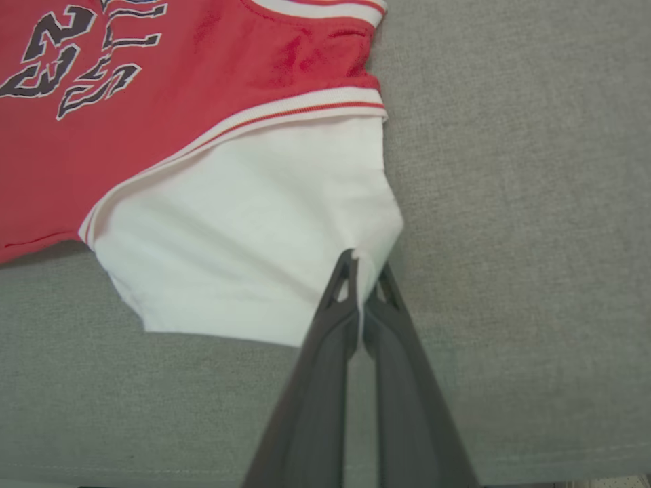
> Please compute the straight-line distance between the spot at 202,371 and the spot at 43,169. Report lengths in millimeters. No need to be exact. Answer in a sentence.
The straight-line distance between the spot at 202,371 and the spot at 43,169 is 171 millimeters.
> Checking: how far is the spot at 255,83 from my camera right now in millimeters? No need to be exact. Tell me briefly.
The spot at 255,83 sits 182 millimeters from the camera.
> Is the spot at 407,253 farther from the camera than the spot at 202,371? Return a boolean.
False
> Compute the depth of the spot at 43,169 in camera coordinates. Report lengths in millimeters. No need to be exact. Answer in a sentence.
Measured from the camera, the spot at 43,169 is 230 millimeters away.
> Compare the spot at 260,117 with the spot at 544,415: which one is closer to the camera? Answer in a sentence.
Of the spot at 544,415 and the spot at 260,117, the one nearer the lens is the spot at 544,415.
